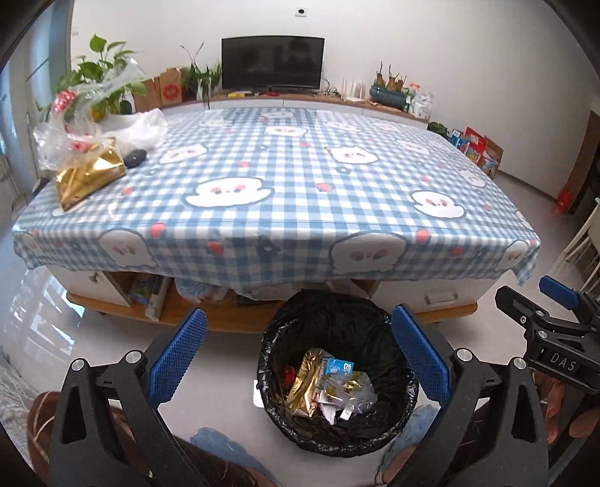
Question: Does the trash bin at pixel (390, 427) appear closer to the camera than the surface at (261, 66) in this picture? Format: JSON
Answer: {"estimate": true}

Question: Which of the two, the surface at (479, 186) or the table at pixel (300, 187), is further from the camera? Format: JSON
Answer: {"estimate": "surface at (479, 186)"}

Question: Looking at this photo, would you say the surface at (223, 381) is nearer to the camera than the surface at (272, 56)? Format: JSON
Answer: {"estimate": true}

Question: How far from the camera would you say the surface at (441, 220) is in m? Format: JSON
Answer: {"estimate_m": 0.304}

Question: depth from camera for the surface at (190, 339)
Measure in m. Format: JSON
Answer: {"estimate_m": 0.088}

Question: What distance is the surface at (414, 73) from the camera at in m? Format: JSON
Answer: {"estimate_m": 1.326}

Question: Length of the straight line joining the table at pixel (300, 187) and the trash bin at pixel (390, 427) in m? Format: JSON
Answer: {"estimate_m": 0.407}

